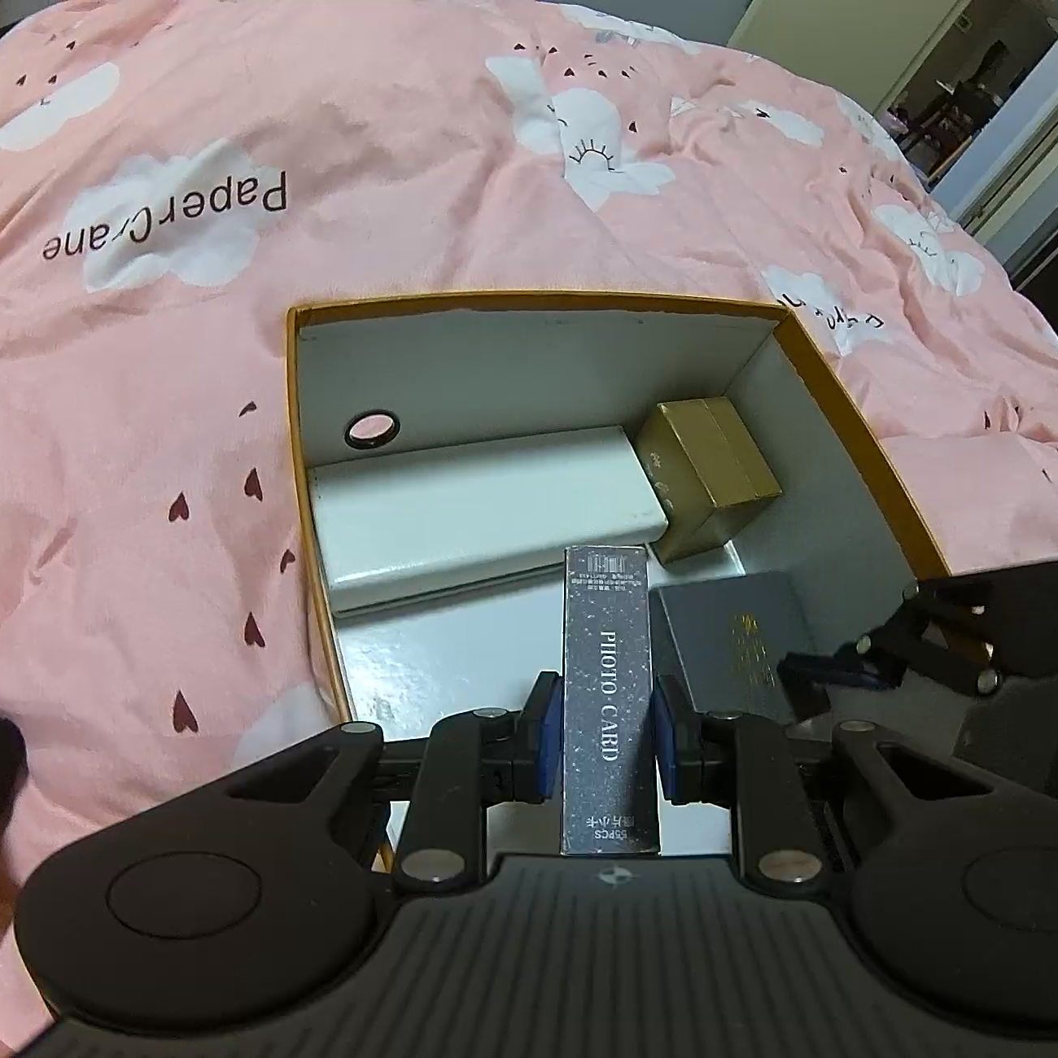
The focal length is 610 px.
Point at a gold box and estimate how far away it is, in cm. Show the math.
Location: (708, 472)
Opposite edges: (653, 485), (760, 453)
Size in the image = sqrt((760 - 653)**2 + (485 - 453)**2) = 112 px
True size ~ 5.4 cm
Depth = focal length * true size / size in the image = 610 * 5.4 / 112 = 29.4 cm
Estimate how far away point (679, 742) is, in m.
0.107
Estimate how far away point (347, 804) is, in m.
0.072
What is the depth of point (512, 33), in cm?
39.8
